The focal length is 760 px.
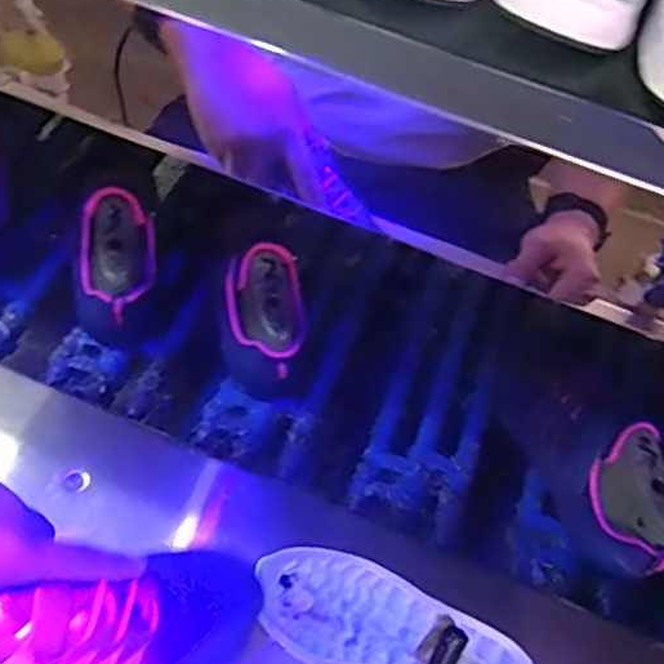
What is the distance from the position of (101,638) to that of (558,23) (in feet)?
1.32

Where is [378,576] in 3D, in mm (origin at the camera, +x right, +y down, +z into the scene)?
(34, 180, 552)

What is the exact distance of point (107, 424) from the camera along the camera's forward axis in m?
0.60

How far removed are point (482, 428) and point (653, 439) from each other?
6.10 inches

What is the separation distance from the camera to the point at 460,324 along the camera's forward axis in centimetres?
77.9

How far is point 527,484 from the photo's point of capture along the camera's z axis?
685 mm

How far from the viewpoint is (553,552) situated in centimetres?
64.3

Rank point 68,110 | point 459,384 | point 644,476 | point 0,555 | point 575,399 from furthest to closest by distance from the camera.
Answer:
point 68,110 > point 459,384 > point 575,399 > point 644,476 > point 0,555

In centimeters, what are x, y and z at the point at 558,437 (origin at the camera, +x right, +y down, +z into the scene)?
(19.1, 9.0, 64.5)

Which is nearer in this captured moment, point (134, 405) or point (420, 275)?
point (134, 405)

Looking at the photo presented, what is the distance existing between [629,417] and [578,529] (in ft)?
0.35

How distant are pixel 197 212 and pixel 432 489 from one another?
0.36 meters

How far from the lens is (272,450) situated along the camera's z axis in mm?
652

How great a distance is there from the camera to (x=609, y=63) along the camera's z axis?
1.310 ft

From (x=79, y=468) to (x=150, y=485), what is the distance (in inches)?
2.20

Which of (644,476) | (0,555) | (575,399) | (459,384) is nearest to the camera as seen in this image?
(0,555)

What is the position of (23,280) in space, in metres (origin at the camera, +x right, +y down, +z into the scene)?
(-0.297, -0.049, 0.716)

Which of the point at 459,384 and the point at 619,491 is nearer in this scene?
the point at 619,491

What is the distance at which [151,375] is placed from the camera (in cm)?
67.5

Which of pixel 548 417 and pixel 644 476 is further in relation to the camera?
pixel 548 417

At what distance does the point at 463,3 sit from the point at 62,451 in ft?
1.40

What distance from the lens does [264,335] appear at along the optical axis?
612mm

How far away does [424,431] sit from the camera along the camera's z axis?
68.9 centimetres
